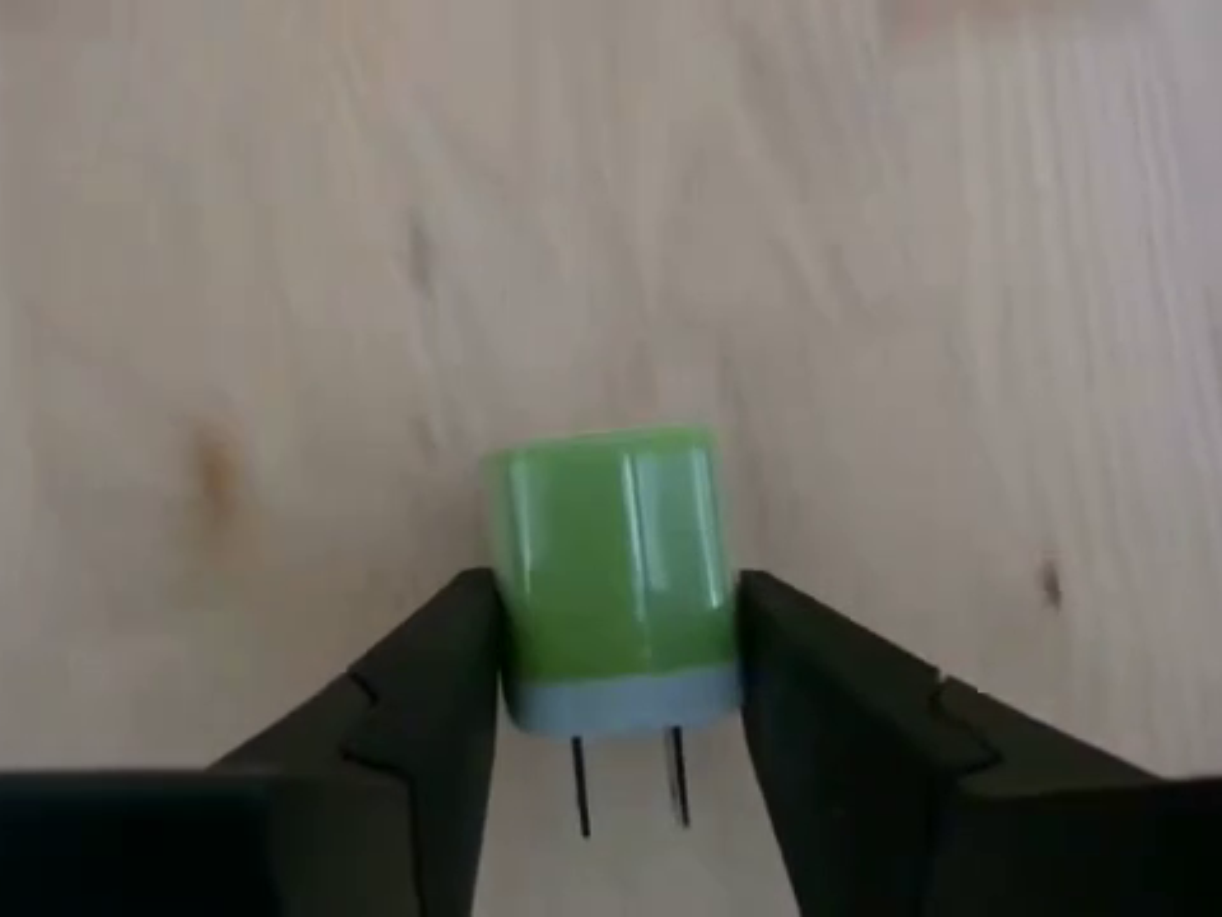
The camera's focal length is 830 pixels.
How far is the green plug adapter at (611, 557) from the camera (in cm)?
10.0
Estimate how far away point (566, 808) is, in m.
0.12
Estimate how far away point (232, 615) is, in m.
0.12
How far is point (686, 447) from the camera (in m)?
0.10
